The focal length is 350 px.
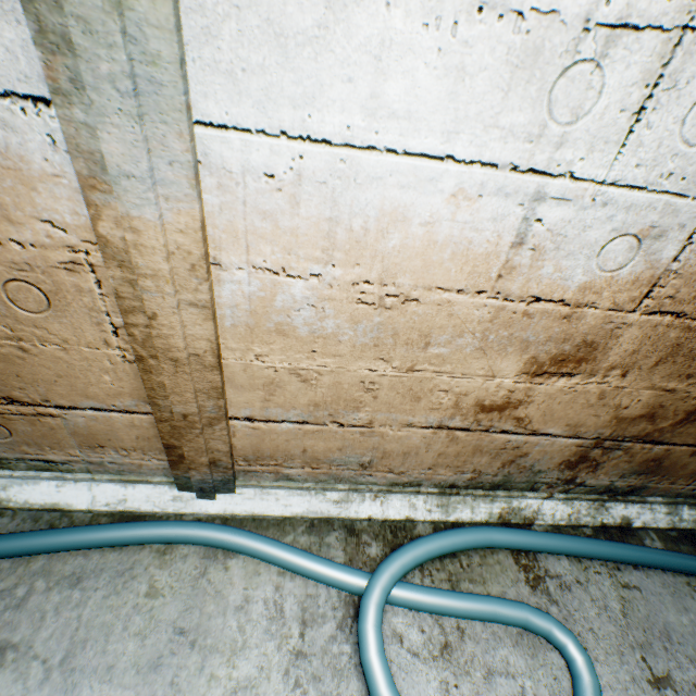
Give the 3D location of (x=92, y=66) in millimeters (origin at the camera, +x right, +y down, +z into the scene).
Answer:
(-472, -520, 644)

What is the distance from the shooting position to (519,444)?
153cm

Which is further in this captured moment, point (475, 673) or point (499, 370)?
point (475, 673)

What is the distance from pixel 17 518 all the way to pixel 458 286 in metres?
2.08

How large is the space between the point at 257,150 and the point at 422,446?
49.5 inches

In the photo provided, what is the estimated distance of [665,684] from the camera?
139 cm

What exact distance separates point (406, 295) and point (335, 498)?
3.70 ft

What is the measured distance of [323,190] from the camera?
85cm

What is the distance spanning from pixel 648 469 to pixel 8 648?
2739 mm

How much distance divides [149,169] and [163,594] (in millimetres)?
1553

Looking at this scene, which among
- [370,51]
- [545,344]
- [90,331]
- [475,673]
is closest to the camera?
[370,51]

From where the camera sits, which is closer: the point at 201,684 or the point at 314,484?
the point at 201,684

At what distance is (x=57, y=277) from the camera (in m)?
0.97

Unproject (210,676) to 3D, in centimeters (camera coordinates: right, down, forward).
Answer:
(-49, 117, 123)

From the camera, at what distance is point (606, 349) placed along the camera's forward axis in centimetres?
120

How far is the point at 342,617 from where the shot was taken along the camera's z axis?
1419 millimetres

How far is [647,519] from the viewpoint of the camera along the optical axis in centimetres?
188

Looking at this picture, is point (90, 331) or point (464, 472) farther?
point (464, 472)

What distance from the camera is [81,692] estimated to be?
1.16 meters

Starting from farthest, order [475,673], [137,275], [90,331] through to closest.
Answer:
[475,673]
[90,331]
[137,275]

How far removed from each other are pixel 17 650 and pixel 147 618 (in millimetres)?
405

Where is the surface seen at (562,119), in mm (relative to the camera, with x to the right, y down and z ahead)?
(477, -508, 773)

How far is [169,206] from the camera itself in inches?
32.5
